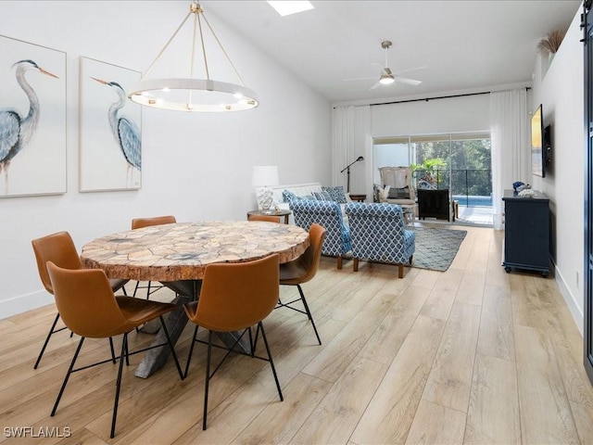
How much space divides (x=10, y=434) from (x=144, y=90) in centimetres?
193

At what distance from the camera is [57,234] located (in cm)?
225

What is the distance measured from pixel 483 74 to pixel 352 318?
5947 mm

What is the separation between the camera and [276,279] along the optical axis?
1.71 m

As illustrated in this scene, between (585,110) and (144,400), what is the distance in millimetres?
2885

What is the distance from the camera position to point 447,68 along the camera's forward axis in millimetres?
6109

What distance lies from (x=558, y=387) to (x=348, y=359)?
1.13 meters

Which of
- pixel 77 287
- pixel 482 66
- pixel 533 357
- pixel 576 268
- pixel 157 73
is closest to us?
pixel 77 287

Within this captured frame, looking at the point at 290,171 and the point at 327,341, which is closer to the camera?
the point at 327,341

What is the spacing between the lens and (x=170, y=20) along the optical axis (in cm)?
406

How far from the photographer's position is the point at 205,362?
2117 mm

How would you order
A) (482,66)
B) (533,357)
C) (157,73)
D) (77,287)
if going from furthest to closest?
(482,66)
(157,73)
(533,357)
(77,287)

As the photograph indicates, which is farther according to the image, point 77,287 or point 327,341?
point 327,341

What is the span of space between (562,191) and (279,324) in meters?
2.93

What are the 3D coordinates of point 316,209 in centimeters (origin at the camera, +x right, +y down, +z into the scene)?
(24, -16, 409)

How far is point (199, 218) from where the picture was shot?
461 centimetres

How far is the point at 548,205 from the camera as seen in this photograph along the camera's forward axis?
3.58 m

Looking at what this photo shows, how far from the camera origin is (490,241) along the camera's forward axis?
5.82 metres

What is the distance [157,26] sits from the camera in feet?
12.9

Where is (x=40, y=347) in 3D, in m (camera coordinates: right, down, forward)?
(-1.76, 0.86, 2.33)

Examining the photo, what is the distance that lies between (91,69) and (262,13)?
2394 mm

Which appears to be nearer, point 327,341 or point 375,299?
point 327,341

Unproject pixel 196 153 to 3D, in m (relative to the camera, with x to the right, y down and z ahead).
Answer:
(-1.33, -0.92, 4.51)
